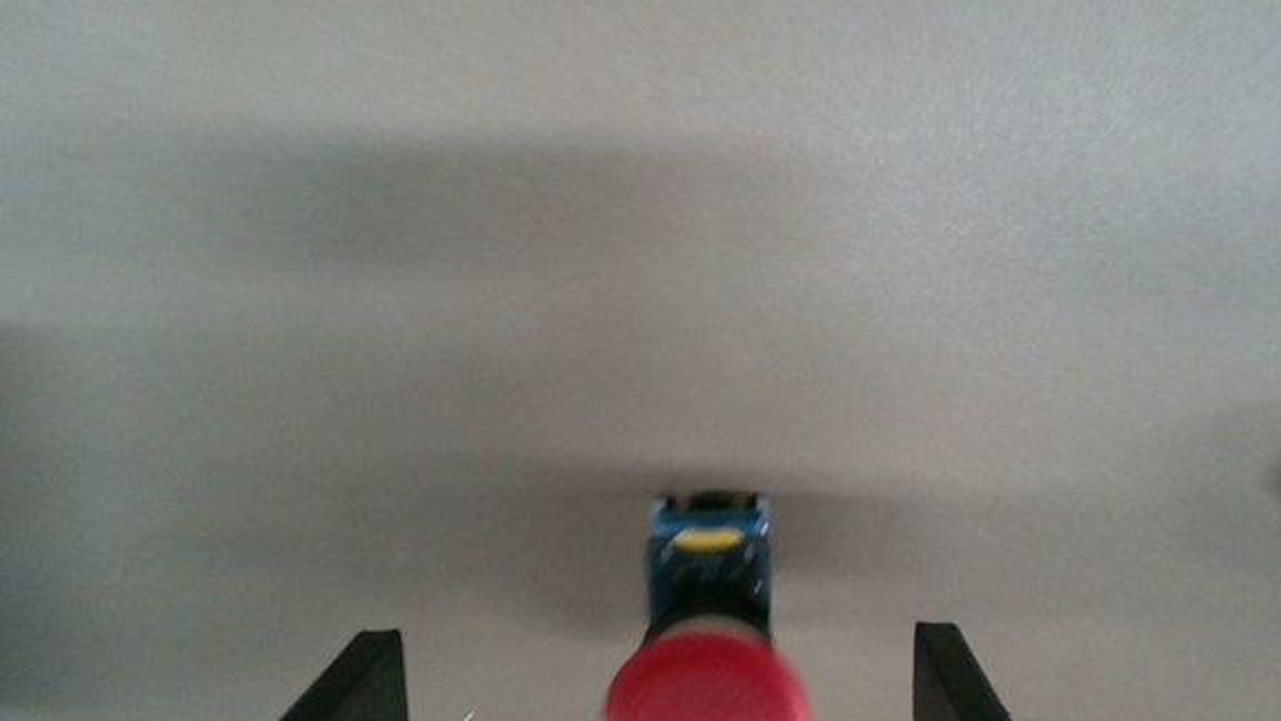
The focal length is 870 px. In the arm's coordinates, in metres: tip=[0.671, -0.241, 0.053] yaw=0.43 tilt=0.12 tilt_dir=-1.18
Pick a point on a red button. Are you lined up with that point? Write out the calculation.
Red button: at (708, 710)
Spot straight below the gripper: (664, 647)
Offset right in the picture ≈ 0.009 m
Offset up in the picture ≈ -0.009 m
Picture right, in the arm's axes = (cos(yaw), sin(yaw)) = (cos(0.43), sin(0.43)) = (0.909, 0.417)
Picture up, in the arm's axes = (-sin(yaw), cos(yaw)) = (-0.417, 0.909)
Move = offset right · picture right + offset up · picture up = 0.009 · (0.909, 0.417) + (-0.009) · (-0.417, 0.909) = (0.012, -0.004) m
New position = tip + move = (0.671, -0.241) + (0.012, -0.004) = (0.683, -0.245) m
Length of the move = √(0.012² + (-0.004)²) = 0.013 m
Lined up (within 0.02 m)? 0.013 < 0.02, so yes
